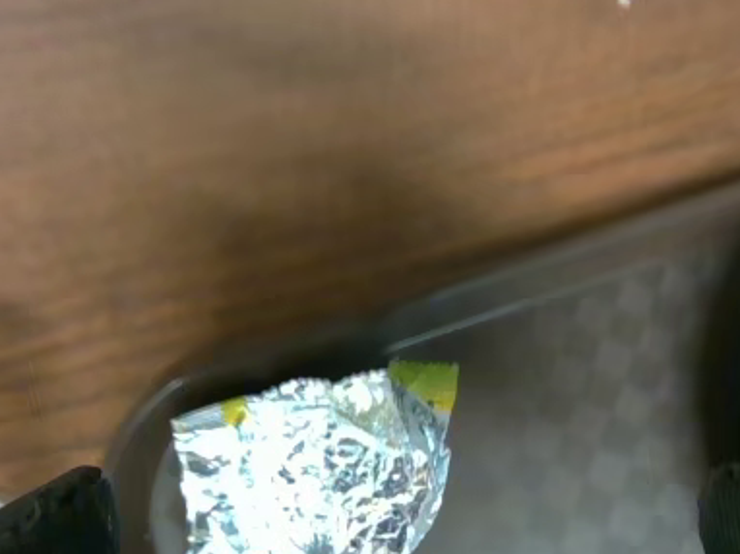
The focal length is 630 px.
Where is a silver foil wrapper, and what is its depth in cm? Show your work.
Location: (314, 460)
Edges: (186, 507), (446, 471)
Span in pixels = sqrt((446 - 186)**2 + (507 - 471)**2) = 262 px
True span ~ 8.2 cm
Distance from the camera = focal length * true span / span in pixels = 630 * 8.2 / 262 = 19.7 cm
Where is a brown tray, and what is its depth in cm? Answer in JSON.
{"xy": [613, 336], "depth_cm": 23.1}
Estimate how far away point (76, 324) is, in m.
0.234
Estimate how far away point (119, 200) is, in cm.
24.9
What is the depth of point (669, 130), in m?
0.258
